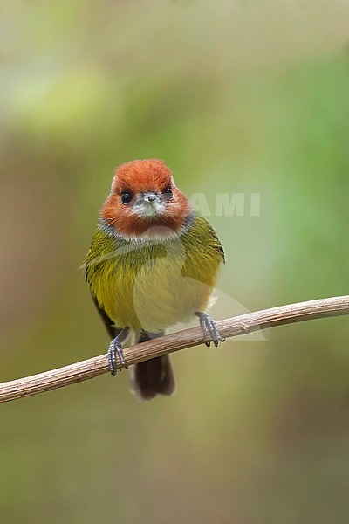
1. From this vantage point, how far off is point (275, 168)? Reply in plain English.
About 31.6 cm.
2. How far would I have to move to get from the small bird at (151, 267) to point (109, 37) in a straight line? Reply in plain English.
Just about 7.8 cm.
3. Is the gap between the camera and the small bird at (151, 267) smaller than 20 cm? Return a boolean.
False
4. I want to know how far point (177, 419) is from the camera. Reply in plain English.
That's 34.3 cm.
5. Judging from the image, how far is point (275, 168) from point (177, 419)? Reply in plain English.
9.3 cm or so.
